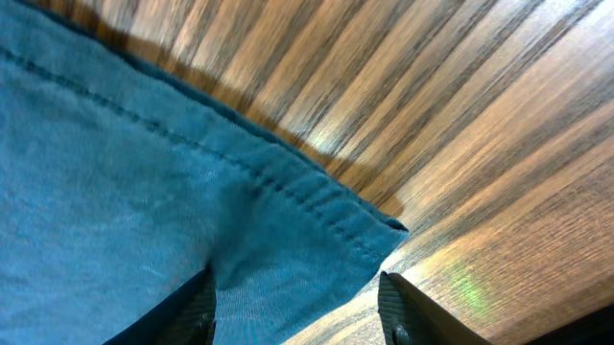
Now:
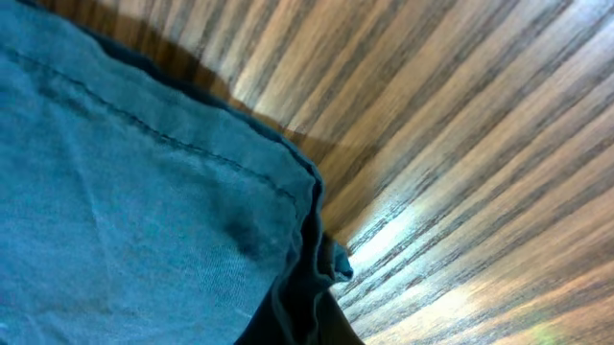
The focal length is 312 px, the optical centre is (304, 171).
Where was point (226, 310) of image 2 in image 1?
[140, 265]
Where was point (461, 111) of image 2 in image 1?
[343, 34]
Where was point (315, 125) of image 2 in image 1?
[198, 51]
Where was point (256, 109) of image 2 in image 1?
[132, 34]
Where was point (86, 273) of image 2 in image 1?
out of view
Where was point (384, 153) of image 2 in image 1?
[274, 82]
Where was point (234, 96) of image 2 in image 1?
[104, 18]
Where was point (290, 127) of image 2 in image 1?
[172, 55]
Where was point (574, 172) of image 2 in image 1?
[452, 97]
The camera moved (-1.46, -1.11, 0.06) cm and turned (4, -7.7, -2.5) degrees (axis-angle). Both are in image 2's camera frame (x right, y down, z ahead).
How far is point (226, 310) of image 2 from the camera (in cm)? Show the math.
Same point in image 1: (140, 265)
Lens distortion: small
Without the rotation = (140, 265) rotated by (-4, 7.7, 2.5) degrees = (183, 277)
Disparity in x = 183 − 226 = -43 px
Pixels from centre = 183 − 304 = -121 px
Depth = (focal length × move right − pixels from centre × move ahead) / disparity = (312 × (-1.46) − (-121) × 0.06) / (-43) = (-455.52 − (-7.26)) / (-43) = -448.26 / (-43) = 10.4 cm
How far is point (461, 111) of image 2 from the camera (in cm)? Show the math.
Same point in image 1: (343, 34)
Lens distortion: small
Without the rotation = (343, 34) rotated by (-4, 7.7, 2.5) degrees = (390, 59)
Disparity in x = 390 − 461 = -71 px
Pixels from centre = 390 − 304 = 86 px
Depth = (focal length × move right − pixels from centre × move ahead) / disparity = (312 × (-1.46) − 86 × 0.06) / (-71) = (-455.52 − 5.16) / (-71) = -460.68 / (-71) = 6.5 cm
